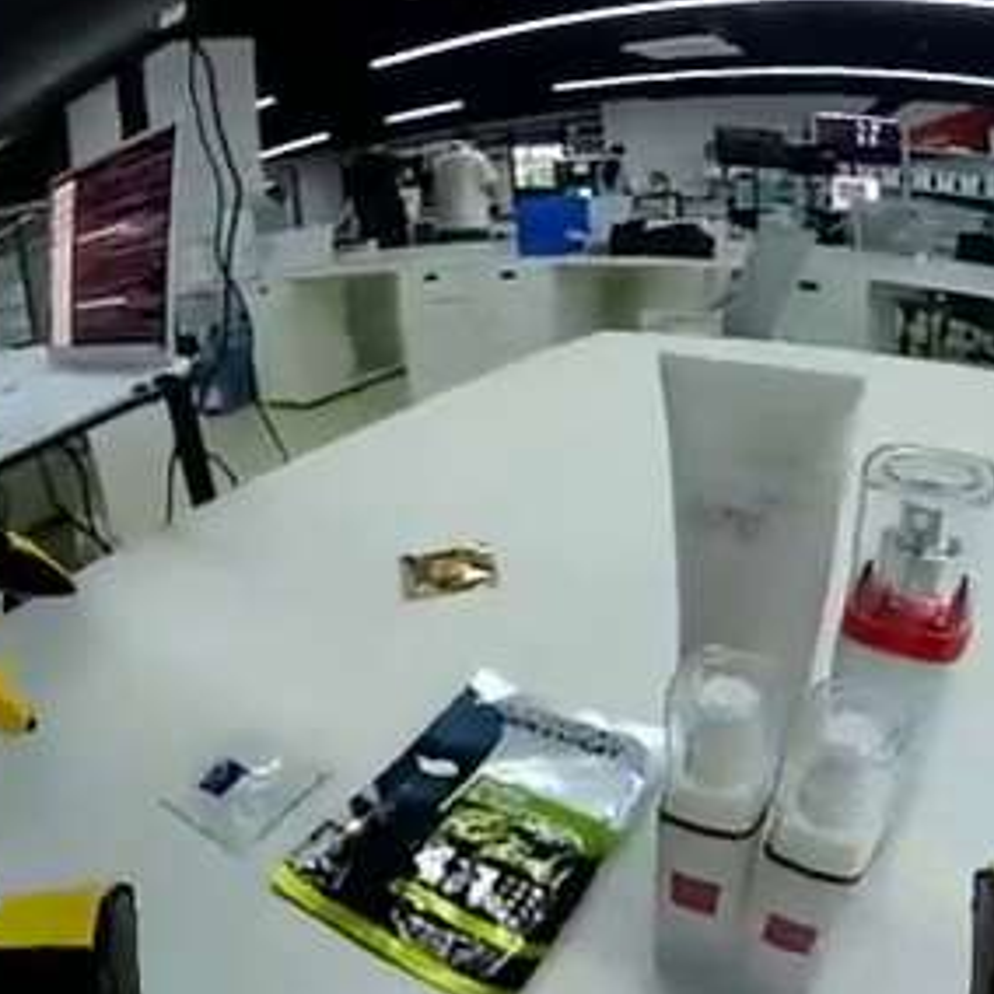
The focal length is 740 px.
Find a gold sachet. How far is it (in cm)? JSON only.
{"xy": [449, 568], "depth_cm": 50.6}
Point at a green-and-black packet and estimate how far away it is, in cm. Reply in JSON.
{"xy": [477, 845], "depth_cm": 28.4}
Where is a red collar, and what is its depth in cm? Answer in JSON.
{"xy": [915, 596], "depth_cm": 18.3}
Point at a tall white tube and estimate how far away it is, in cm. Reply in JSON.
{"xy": [757, 509], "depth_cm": 21.0}
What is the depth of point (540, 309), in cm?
274.6
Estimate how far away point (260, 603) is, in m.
0.485
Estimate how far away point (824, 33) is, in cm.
452.9
